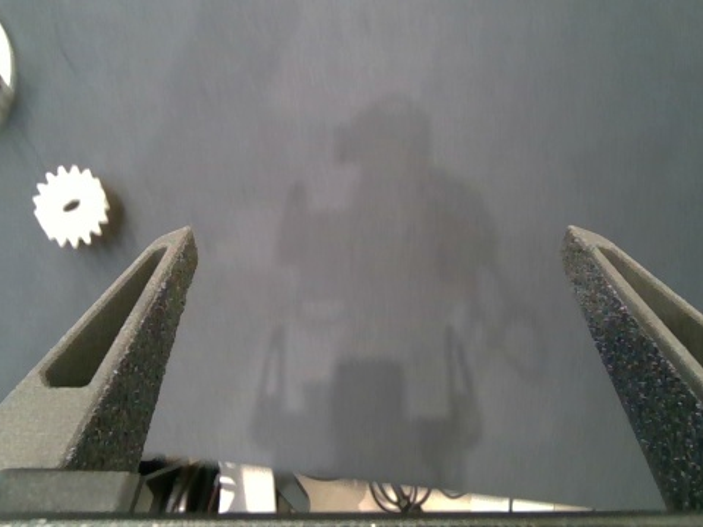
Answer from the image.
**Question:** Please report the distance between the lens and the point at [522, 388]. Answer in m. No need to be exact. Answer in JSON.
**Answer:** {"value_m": 0.28}

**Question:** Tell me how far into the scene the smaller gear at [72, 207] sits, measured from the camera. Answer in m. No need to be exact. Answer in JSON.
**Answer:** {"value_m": 0.27}

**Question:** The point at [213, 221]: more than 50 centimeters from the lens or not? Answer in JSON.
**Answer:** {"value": false}

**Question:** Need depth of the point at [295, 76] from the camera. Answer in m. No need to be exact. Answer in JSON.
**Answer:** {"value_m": 0.31}

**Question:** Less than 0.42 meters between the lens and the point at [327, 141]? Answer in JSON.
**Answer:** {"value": true}

